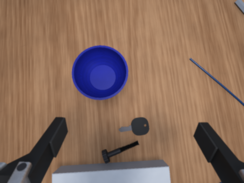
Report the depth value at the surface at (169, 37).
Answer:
Roughly 10.0 inches.
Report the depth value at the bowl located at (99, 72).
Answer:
Roughly 9.4 inches.
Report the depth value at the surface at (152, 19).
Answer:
Roughly 10.2 inches.
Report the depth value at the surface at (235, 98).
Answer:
Roughly 9.4 inches.
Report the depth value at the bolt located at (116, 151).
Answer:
Roughly 8.3 inches.
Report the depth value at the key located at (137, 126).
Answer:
Roughly 8.9 inches.
